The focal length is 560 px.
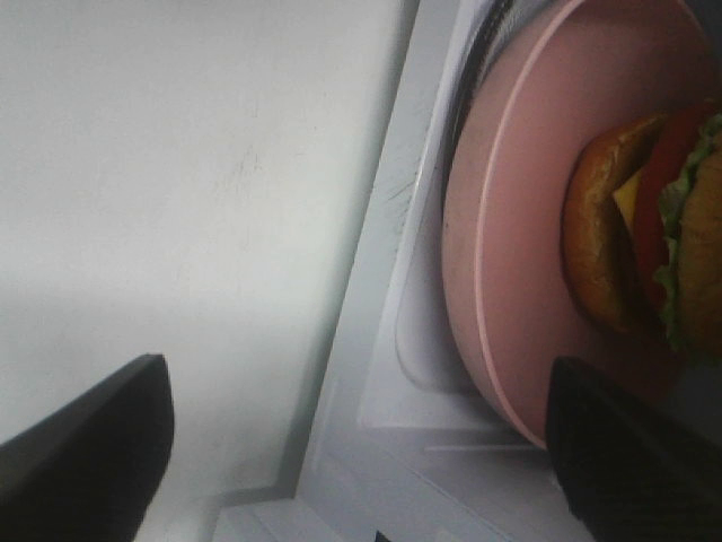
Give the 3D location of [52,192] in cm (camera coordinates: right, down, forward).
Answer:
(-10.4, -1.9, 19.3)

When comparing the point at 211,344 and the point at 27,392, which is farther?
the point at 211,344

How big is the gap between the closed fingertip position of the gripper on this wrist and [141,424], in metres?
0.044

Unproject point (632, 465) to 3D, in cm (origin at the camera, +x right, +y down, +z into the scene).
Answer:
(4.3, 3.4, 9.0)

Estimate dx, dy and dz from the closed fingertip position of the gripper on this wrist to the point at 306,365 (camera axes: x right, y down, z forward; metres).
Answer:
(-0.025, 0.022, 0.138)

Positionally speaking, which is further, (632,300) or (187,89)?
(632,300)

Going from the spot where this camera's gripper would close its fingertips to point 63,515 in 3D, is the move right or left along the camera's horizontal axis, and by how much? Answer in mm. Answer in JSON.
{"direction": "left", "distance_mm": 41}

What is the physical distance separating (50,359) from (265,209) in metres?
0.096

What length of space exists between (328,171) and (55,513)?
19.4 centimetres

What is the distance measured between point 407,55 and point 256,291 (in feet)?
0.402

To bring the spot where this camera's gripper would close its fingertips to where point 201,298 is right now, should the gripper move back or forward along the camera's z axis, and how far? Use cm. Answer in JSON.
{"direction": "forward", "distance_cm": 10.7}

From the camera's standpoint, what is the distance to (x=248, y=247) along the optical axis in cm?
23.6

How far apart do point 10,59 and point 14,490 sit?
0.526 ft

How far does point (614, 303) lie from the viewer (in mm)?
259

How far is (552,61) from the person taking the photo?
248 millimetres

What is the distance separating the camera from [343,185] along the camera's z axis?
0.259 metres

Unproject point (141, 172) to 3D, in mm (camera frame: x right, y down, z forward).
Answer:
(-80, -28, 208)

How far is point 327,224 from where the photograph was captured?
0.257 meters

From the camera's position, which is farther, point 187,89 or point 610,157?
point 610,157

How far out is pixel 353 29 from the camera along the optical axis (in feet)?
0.826

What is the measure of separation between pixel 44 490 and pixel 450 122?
0.195 m

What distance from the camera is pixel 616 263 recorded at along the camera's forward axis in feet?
0.829

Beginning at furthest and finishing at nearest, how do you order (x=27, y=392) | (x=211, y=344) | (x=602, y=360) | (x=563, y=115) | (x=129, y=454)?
(x=602, y=360), (x=563, y=115), (x=211, y=344), (x=27, y=392), (x=129, y=454)

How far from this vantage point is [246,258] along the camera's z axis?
236 millimetres

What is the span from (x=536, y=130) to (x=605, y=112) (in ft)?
0.148

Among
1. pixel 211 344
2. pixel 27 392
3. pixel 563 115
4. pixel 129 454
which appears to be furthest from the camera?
pixel 563 115

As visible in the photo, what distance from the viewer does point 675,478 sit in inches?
3.11
